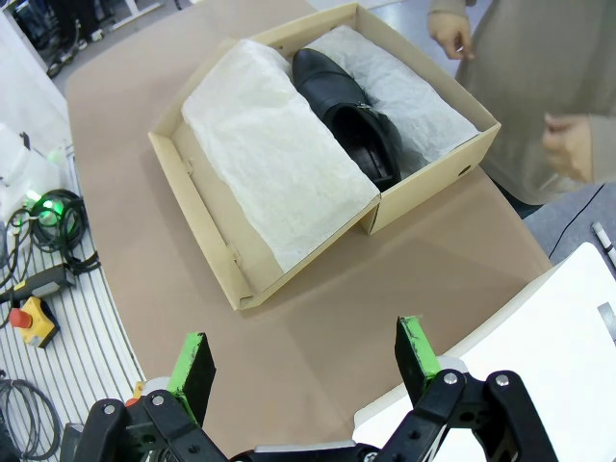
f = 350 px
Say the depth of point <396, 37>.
46.6cm
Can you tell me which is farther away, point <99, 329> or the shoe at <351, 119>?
point <99, 329>
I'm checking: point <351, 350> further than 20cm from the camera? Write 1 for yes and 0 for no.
1
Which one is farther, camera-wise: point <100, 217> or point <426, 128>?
point <100, 217>
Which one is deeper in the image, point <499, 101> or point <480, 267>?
point <499, 101>
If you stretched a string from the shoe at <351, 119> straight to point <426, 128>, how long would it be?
10.1cm
